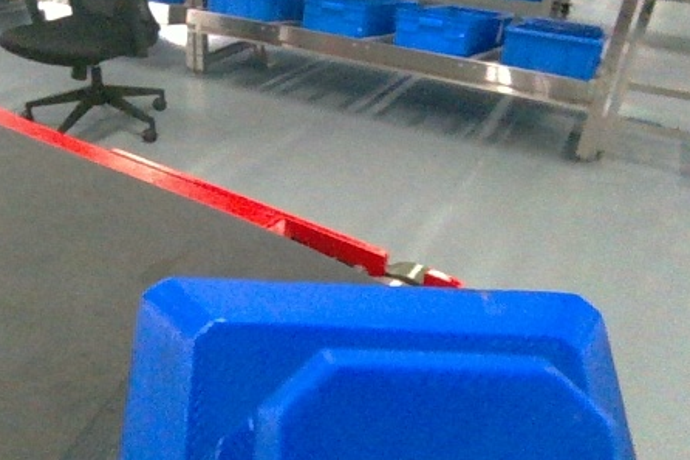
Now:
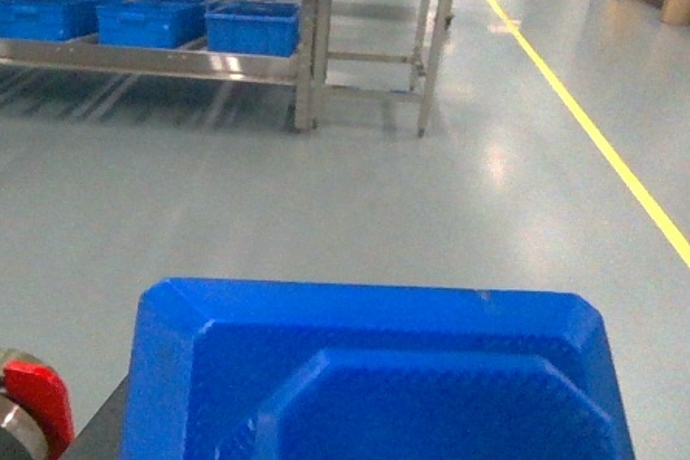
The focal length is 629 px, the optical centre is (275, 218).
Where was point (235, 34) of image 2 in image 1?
[534, 50]
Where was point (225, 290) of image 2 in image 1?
on the gripper
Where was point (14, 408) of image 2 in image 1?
hidden
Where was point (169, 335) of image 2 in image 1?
on the gripper
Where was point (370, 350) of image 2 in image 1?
on the gripper
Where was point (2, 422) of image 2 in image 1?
hidden
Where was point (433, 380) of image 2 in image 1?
on the gripper
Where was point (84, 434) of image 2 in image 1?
on the gripper
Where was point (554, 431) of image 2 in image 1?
on the gripper
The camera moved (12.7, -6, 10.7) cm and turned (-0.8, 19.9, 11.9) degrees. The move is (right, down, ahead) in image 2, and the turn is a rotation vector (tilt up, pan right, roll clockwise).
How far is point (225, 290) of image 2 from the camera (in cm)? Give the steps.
Same point in image 1: it moves with the camera, so can't triangulate
Estimated depth ≈ 6.8 cm
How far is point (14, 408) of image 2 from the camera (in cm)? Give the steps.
Same point in image 1: hidden, so can't triangulate
Estimated depth ≈ 40.0 cm
